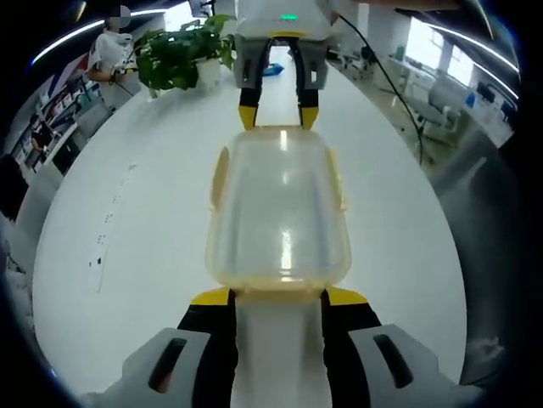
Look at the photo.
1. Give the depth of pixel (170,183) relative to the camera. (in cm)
25.7 centimeters
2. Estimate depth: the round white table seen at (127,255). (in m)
0.186 meters
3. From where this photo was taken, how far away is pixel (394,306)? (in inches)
5.9 inches
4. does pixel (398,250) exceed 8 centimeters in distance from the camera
Yes
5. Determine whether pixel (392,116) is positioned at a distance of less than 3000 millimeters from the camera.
Yes
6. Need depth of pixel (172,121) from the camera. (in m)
0.377 meters
